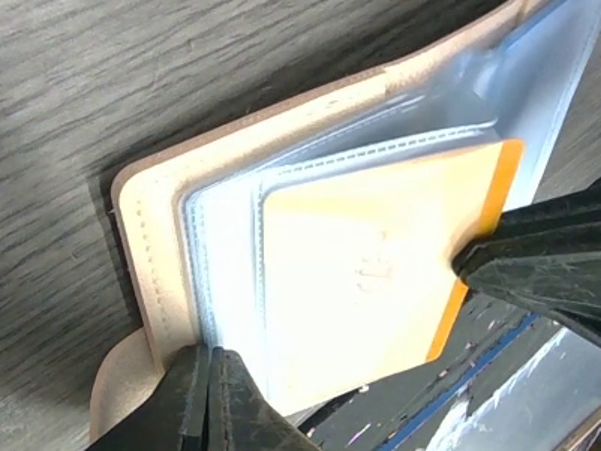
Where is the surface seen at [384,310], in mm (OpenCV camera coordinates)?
(20, 22, 165)

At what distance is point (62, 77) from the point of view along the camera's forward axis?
9.5 centimetres

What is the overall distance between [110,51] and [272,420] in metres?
0.061

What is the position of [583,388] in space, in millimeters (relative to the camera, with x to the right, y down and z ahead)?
(238, 140, 573)

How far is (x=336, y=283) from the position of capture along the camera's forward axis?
0.149 meters

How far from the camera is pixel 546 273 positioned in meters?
0.152

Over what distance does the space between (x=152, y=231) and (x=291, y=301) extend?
4.2cm

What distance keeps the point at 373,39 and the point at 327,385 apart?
9.0 centimetres

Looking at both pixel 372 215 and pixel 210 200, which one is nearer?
pixel 210 200

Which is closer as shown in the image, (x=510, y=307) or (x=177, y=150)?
(x=177, y=150)

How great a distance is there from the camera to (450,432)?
33.8 cm

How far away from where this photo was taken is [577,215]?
15.2 centimetres

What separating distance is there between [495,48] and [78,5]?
10.2 centimetres

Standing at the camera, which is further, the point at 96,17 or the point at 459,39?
the point at 459,39

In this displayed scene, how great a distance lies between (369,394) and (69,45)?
18.6cm

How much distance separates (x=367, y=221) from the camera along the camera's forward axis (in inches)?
5.50

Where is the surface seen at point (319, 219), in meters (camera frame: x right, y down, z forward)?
(0.003, -0.001, 0.133)

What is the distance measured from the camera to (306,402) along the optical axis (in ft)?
0.583

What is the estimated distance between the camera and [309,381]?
0.171m

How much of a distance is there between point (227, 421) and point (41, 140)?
0.168 ft

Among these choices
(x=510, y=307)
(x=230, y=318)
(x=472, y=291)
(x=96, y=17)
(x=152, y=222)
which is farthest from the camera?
(x=510, y=307)

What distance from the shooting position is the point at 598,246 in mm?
146

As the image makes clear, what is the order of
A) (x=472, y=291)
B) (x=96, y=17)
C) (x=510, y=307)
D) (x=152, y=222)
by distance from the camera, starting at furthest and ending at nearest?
(x=510, y=307) > (x=472, y=291) > (x=152, y=222) > (x=96, y=17)
